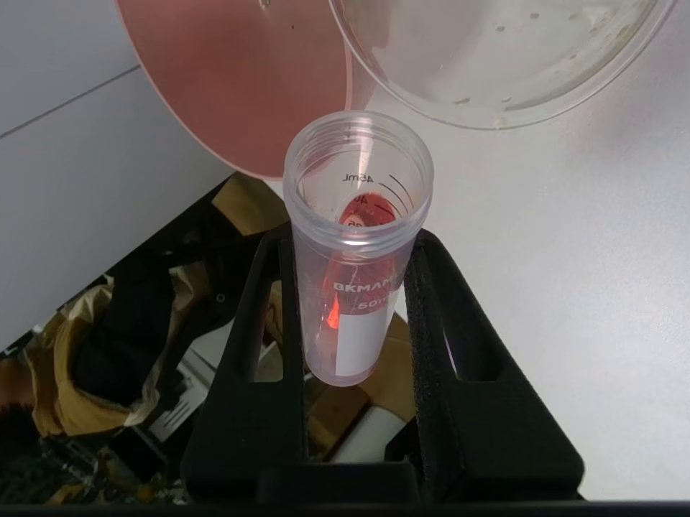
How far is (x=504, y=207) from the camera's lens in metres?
0.270

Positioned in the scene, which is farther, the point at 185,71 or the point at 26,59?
the point at 26,59

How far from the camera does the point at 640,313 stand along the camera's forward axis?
0.855 ft

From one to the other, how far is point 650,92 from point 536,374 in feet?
0.705

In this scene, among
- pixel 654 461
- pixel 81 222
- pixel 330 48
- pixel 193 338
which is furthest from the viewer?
pixel 193 338

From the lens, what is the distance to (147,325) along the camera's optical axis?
0.983 metres

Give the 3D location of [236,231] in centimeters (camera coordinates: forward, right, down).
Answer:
(121.6, -29.0, -7.2)

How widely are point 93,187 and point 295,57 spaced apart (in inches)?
13.17

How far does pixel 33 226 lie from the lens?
1.463 ft

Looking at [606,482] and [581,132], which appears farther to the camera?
[606,482]

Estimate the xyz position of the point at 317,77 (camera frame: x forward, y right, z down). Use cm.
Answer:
(26.3, -1.6, -10.3)

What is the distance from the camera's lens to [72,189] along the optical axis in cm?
45.7

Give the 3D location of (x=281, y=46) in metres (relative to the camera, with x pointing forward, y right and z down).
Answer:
(0.268, -0.037, -0.124)

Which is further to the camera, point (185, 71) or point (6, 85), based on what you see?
point (6, 85)

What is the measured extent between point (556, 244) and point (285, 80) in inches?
7.11

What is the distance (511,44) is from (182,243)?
99.4cm

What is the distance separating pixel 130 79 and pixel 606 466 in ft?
1.661

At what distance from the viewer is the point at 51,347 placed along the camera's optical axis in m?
0.983

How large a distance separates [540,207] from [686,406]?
0.149 metres

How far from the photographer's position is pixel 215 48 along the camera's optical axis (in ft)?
0.869

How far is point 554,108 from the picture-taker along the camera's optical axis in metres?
0.112

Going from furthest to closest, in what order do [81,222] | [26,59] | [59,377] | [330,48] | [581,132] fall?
[59,377] → [81,222] → [26,59] → [330,48] → [581,132]

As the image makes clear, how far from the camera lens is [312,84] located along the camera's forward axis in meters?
0.265
